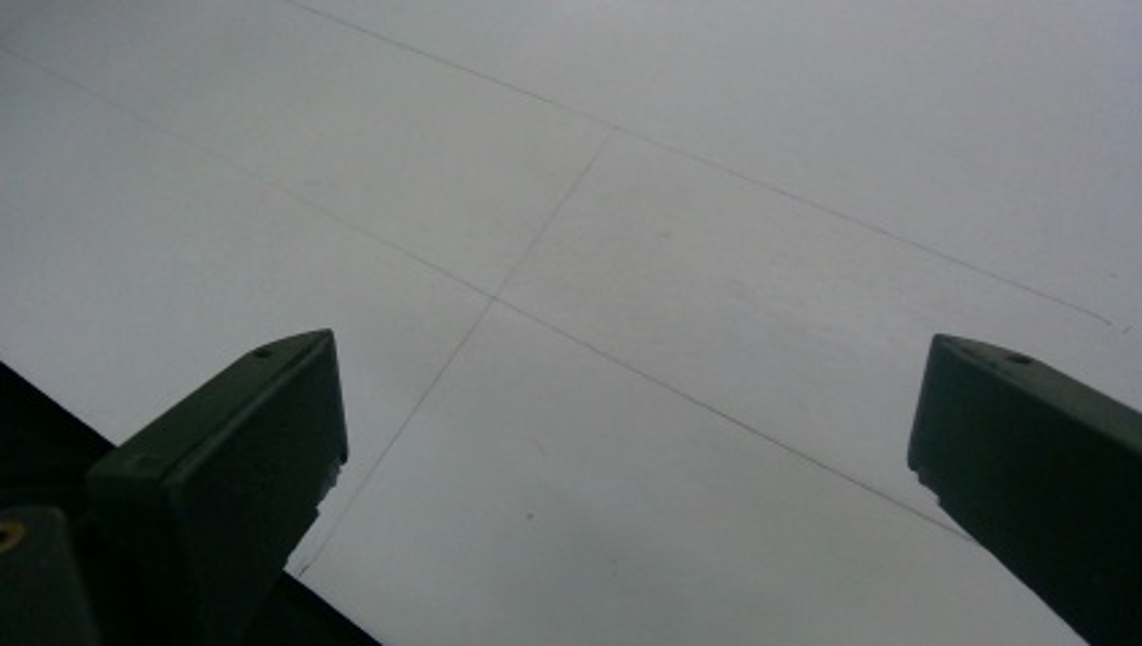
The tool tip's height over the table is 8 cm.
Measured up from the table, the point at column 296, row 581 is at 0 cm.
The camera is 19 cm above the table.
